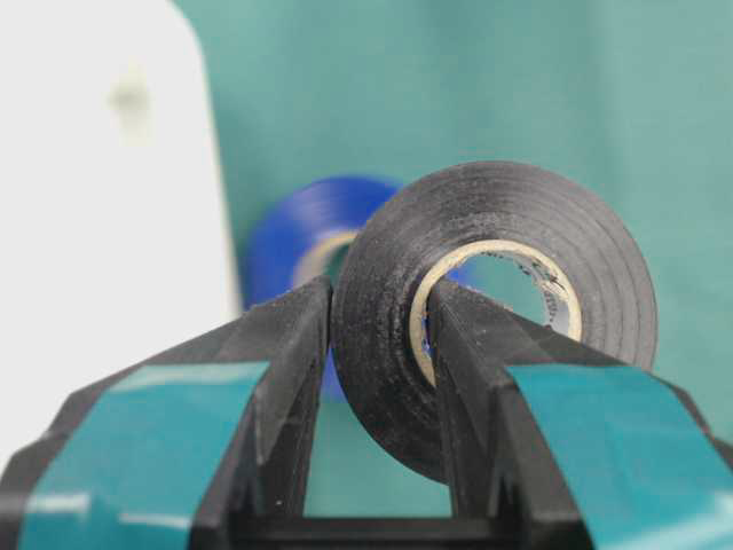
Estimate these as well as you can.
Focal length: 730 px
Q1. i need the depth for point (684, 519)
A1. Close to 0.067m.

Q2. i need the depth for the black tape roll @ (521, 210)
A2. Close to 0.139m.

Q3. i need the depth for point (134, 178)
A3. Close to 0.261m.

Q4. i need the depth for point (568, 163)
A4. Close to 0.255m.

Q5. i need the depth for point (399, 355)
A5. Close to 0.140m.

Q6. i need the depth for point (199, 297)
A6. Close to 0.217m.

